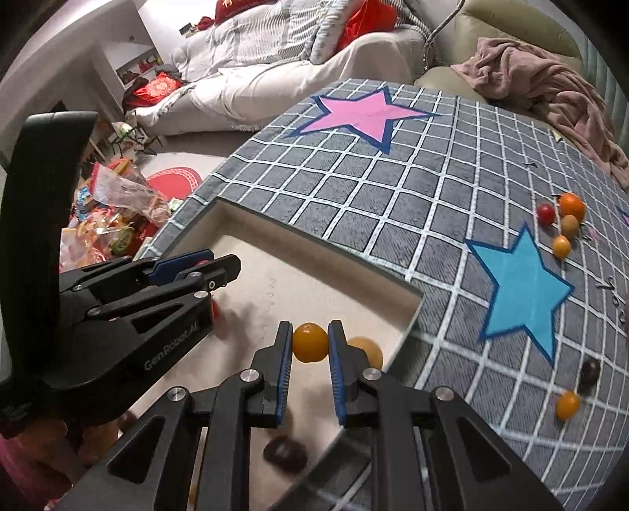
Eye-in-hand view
Query: the depth at pixel (384, 291)? Reply in plain English.
Result: Pixel (384, 291) is at a depth of 0.155 m.
Query: Of the tray at (315, 244) and the dark fruit at (285, 454), which has the smaller depth? Reply in plain English.
Result: Looking at the tray at (315, 244) and the dark fruit at (285, 454), the camera sits closer to the dark fruit.
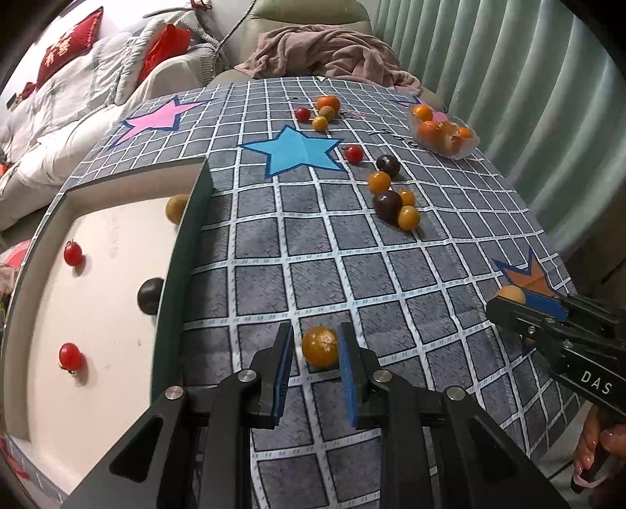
Query: the depth at pixel (347, 308)? Reply in plain English.
Result: Pixel (347, 308) is at a depth of 0.158 m.
Query: Of pixel (311, 140) and the dark plum at (150, 296), which has the smaller depth? Reply in plain English.
Result: Looking at pixel (311, 140) and the dark plum at (150, 296), the camera sits closer to the dark plum at (150, 296).
